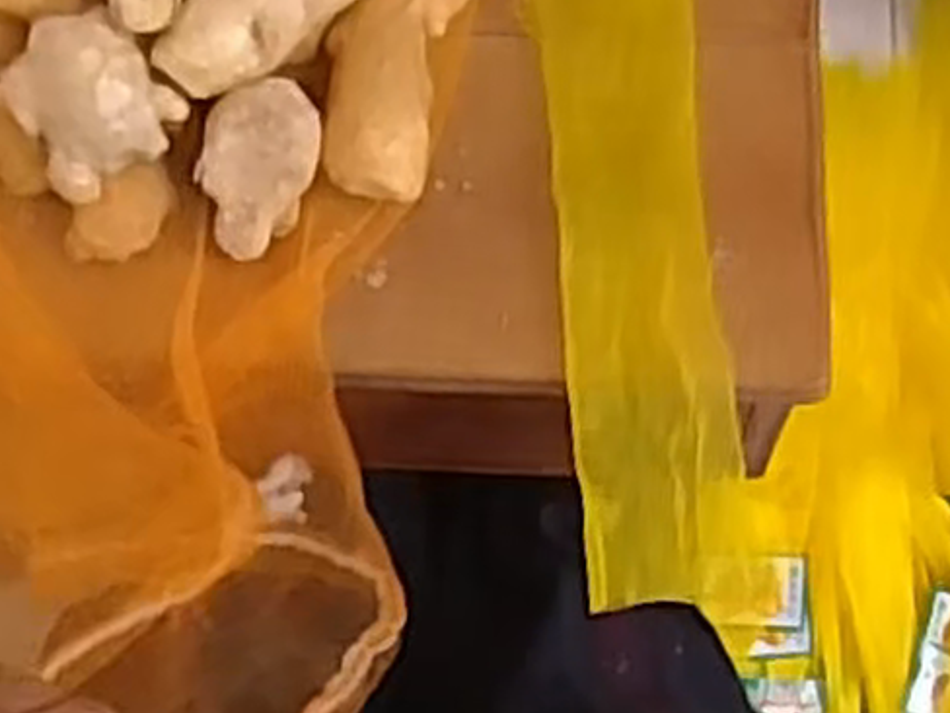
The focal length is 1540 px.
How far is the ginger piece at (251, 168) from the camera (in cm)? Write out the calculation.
Opposite edges: (277, 76), (236, 261)
True span ≈ 5.6 cm
Span in pixels = √((277 - 236)² + (261 - 76)²) = 189 px
Distance = focal length × true span / span in pixels = 1540 × 5.6 / 189 = 45.6 cm
